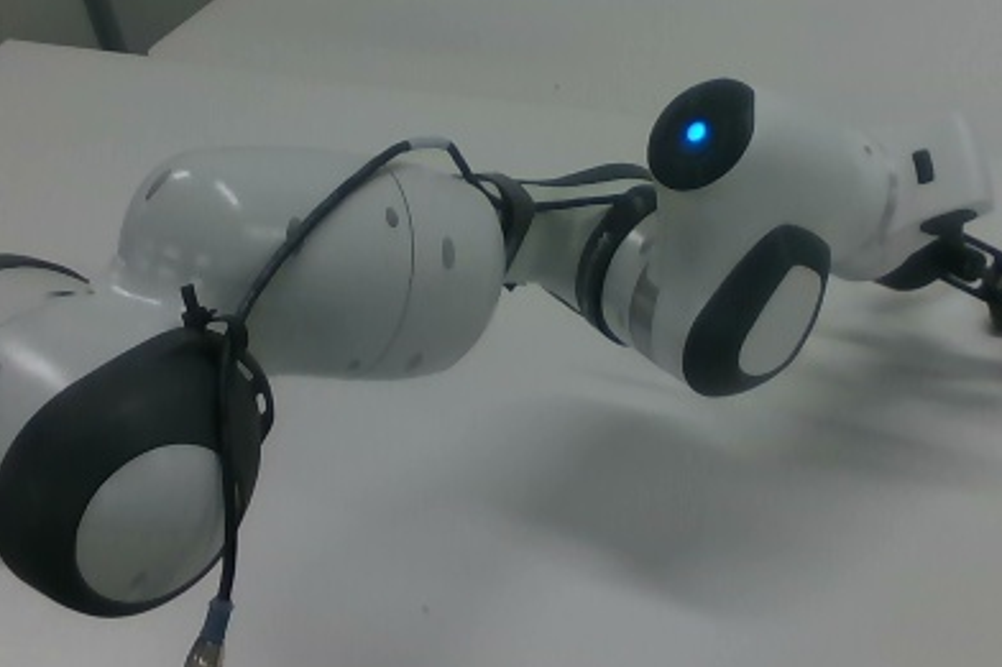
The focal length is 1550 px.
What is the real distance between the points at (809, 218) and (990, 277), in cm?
17.6
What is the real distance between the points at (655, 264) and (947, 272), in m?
0.222
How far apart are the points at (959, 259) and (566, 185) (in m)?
0.258
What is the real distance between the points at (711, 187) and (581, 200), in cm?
11.9
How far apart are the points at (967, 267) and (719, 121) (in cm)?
24.9
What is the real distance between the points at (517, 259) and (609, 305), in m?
0.061
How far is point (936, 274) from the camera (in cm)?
98.2
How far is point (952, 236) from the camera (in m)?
0.973
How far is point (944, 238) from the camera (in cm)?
96.9
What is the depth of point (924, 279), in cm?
98.1
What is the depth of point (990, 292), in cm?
97.4
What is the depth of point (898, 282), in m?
0.980
